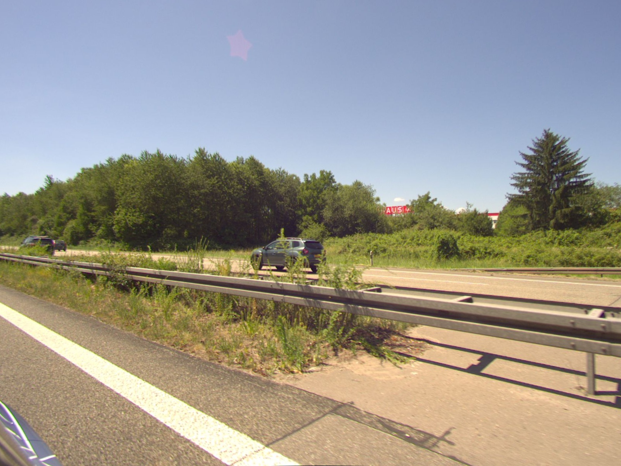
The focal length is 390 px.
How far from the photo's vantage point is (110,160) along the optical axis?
78103 millimetres

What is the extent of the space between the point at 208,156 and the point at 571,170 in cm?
5879

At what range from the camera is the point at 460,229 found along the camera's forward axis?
66.2 meters

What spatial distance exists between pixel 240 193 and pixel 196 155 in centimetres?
1111

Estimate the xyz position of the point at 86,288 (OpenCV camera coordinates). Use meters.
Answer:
(-6.14, 1.47, 10.83)

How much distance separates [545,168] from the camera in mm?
49873

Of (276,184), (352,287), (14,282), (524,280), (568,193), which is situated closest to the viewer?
(352,287)

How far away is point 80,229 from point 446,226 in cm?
6889

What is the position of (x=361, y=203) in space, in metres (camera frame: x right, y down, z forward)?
(8.79, -4.85, 65.56)

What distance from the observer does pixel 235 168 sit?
7497 cm

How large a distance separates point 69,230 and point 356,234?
57987 millimetres

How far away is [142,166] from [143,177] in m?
2.37

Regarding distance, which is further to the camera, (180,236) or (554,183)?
(180,236)

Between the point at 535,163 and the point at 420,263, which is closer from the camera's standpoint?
the point at 420,263

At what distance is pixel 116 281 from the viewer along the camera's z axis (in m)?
10.3

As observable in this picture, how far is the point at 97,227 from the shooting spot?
77616mm

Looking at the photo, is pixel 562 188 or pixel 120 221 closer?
pixel 562 188

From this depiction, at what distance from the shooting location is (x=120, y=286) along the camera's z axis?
1051 centimetres

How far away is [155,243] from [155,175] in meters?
10.9

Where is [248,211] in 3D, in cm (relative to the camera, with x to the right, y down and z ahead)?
(-1217, -411, 7629)

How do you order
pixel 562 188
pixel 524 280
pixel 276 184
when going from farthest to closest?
1. pixel 276 184
2. pixel 562 188
3. pixel 524 280

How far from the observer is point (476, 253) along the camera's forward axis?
3605 centimetres

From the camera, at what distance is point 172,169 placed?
2655 inches
